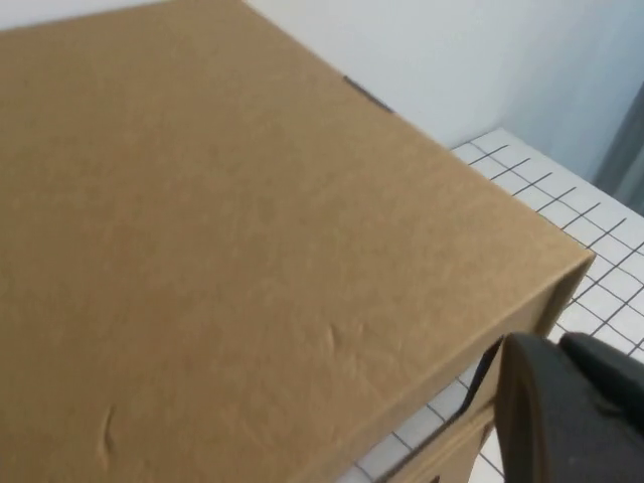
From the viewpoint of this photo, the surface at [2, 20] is 36.1 cm away.
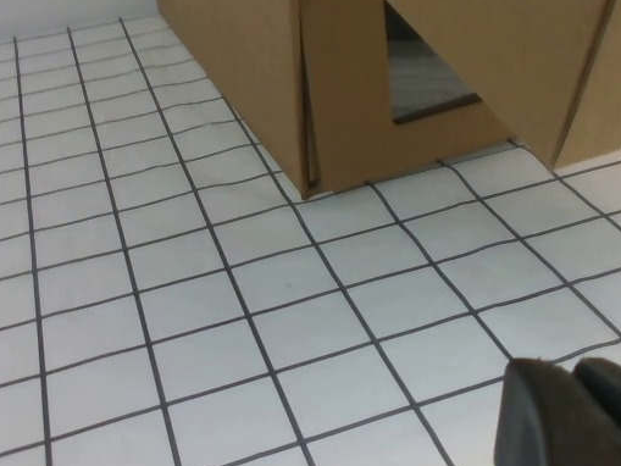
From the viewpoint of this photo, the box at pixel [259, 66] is 45.0 cm away.
